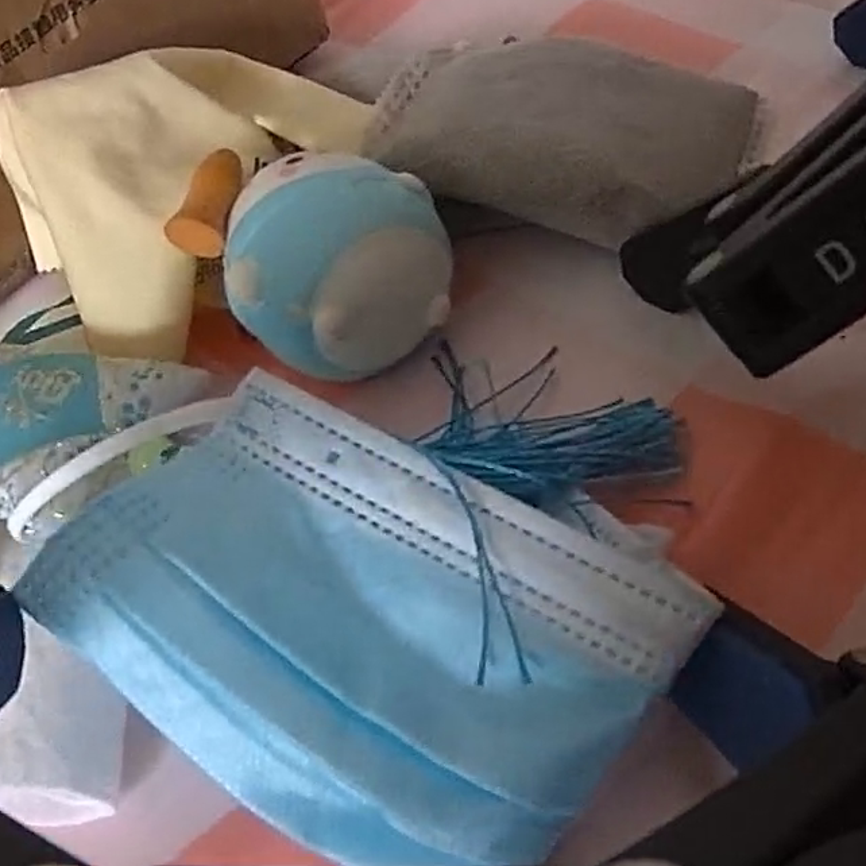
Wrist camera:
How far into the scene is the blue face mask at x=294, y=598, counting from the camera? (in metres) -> 0.14m
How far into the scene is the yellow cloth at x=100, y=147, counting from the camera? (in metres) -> 0.22m
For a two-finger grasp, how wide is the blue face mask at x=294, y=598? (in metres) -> 0.05m
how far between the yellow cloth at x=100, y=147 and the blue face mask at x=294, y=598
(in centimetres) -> 13cm
